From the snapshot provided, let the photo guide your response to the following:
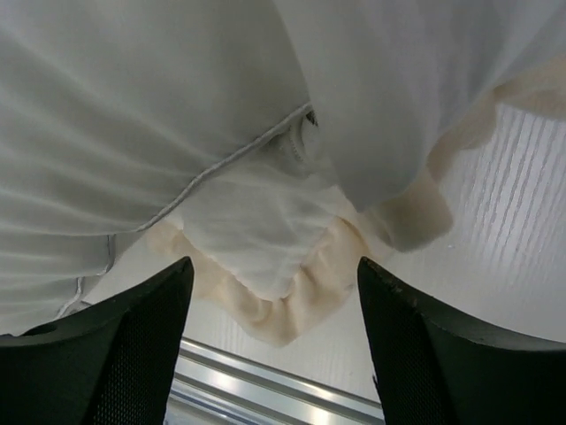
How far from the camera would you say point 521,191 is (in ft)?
0.611

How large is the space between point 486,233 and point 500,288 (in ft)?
0.116

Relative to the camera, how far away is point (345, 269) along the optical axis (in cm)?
22.2

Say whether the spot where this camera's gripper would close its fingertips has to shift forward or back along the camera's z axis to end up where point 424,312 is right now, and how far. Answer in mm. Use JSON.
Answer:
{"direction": "back", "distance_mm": 61}

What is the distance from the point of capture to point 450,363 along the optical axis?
70mm

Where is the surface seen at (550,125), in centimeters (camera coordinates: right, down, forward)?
(13.5, -4.6, 17.3)

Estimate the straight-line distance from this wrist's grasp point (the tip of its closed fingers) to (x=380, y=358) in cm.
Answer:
5.7

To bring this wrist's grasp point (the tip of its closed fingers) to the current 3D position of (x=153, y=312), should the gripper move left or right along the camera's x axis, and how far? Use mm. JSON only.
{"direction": "left", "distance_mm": 34}

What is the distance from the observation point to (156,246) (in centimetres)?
28.0

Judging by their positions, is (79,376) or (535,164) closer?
(79,376)

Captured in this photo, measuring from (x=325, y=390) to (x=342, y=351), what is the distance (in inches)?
1.64

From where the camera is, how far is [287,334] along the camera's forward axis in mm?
252

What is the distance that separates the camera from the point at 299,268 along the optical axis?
0.751 ft

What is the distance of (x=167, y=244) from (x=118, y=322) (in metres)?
0.197

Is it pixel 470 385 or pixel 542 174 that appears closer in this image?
pixel 470 385

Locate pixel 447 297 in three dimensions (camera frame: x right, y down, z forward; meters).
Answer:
(0.103, 0.051, 0.217)

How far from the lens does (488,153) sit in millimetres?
186

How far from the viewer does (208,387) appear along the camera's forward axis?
1.043ft

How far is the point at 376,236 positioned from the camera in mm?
215

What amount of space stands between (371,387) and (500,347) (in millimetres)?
227

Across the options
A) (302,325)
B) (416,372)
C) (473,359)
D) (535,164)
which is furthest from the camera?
(302,325)

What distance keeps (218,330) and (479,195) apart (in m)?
0.223

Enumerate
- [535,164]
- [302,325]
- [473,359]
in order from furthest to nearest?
[302,325] > [535,164] > [473,359]

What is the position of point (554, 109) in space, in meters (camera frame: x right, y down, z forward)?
(0.135, -0.053, 0.170)

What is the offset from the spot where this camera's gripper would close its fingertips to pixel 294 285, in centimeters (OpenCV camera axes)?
(1.1, 2.7, 8.7)

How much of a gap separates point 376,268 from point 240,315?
15.3cm

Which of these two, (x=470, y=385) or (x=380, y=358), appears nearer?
(x=470, y=385)
